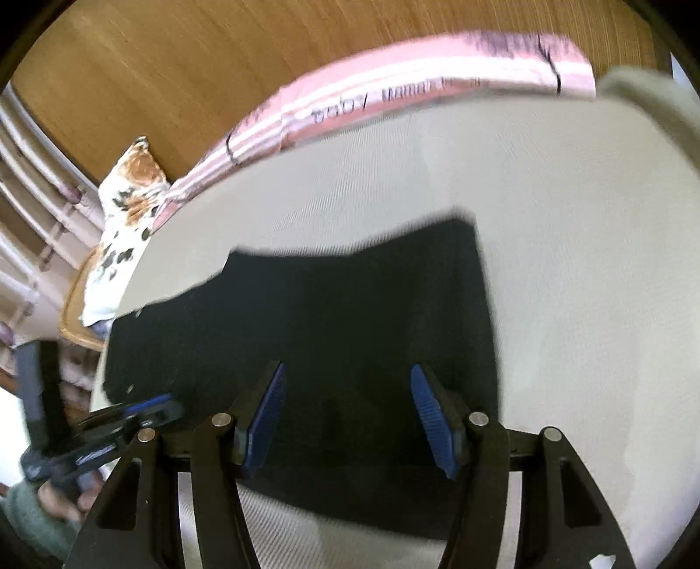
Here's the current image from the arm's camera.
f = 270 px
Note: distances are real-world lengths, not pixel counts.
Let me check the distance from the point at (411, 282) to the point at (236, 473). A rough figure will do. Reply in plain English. Close to 166 millimetres.
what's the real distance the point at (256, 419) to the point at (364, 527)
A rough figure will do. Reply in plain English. approx 123 millimetres
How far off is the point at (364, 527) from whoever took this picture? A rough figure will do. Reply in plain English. Its depth is about 124 millimetres.
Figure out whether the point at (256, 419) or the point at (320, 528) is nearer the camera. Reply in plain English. The point at (256, 419) is closest.
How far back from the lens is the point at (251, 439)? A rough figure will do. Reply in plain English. Its depth is about 68 millimetres.
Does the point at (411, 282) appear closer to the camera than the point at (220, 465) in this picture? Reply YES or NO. NO.
